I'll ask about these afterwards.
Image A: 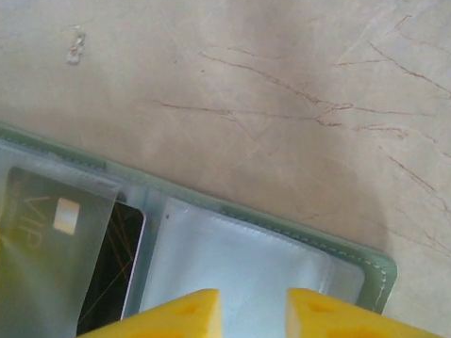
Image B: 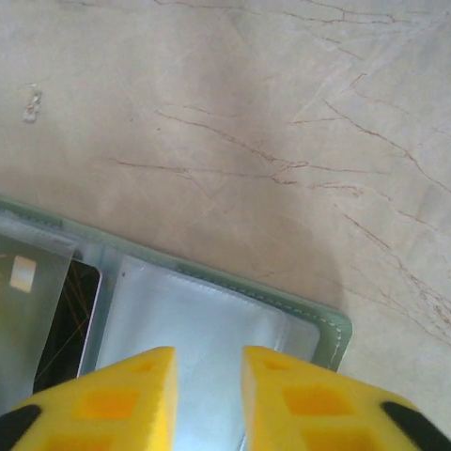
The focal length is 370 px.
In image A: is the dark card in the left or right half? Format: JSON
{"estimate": "left"}

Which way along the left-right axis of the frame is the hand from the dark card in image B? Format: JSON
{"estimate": "right"}

